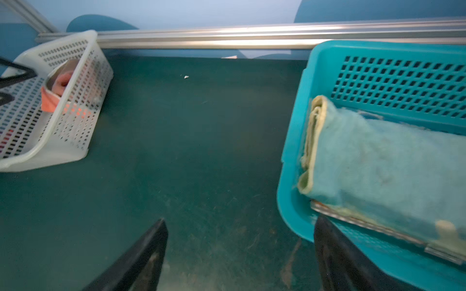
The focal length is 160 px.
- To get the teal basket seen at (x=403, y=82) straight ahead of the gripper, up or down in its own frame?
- Go up.
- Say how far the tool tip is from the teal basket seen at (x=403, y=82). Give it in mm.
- Something like 323 mm.
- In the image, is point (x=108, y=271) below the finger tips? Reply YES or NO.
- YES.
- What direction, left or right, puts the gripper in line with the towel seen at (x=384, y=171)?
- Easy: right.
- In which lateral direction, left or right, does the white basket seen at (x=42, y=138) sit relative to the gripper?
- Going by the photo, left.
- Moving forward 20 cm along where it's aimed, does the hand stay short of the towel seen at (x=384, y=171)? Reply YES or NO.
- NO
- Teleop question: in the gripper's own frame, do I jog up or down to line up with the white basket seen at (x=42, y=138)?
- Shift down.
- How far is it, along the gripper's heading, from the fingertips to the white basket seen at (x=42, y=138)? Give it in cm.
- 19.6 cm from the fingertips.
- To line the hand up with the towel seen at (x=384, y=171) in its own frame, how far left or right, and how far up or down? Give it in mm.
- The gripper should go 200 mm right and 48 mm down.
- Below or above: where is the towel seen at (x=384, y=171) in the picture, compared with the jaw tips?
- In the picture, the towel seen at (x=384, y=171) is above the jaw tips.
